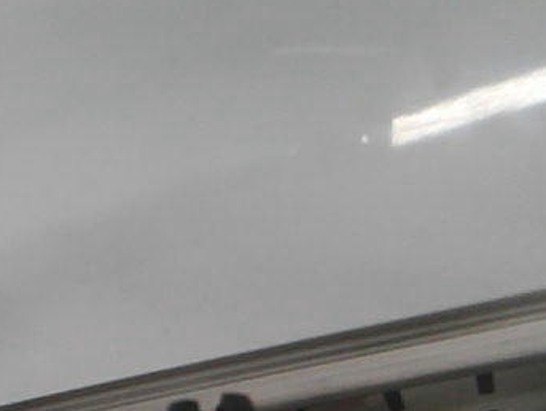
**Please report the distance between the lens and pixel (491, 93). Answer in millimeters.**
219 millimeters.

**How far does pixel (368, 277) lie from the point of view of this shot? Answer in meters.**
0.228 meters.

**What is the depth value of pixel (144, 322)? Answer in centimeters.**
23.8 centimeters.

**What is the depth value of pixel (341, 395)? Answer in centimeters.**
23.1 centimeters.

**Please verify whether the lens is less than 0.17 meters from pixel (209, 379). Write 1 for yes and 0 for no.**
0

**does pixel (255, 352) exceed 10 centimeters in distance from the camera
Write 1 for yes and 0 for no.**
1

